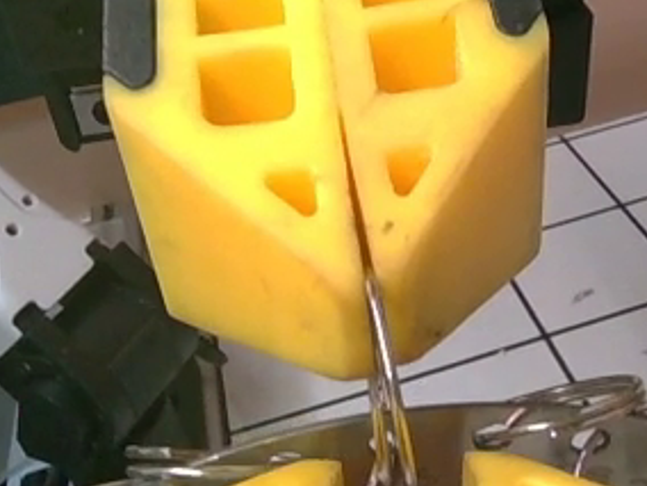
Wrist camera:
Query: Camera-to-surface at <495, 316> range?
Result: 575 mm.
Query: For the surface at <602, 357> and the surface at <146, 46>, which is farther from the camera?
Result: The surface at <602, 357>.
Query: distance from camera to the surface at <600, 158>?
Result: 685 mm.
